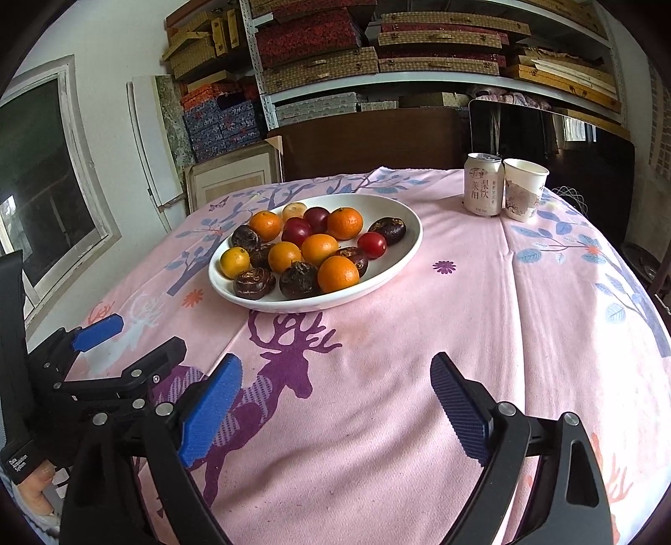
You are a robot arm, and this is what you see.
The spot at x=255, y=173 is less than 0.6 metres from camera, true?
nope
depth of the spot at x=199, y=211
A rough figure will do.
roughly 0.60 metres
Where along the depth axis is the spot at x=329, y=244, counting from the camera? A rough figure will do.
roughly 0.27 metres
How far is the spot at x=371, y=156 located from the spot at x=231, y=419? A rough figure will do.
roughly 1.13 metres
